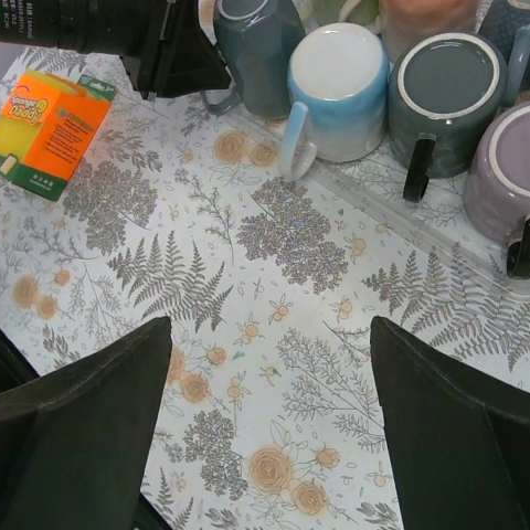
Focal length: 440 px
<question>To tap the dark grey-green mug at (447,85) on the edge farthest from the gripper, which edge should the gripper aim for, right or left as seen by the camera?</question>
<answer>Right</answer>
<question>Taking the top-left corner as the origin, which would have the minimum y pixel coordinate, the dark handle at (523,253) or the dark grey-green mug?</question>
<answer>The dark grey-green mug</answer>
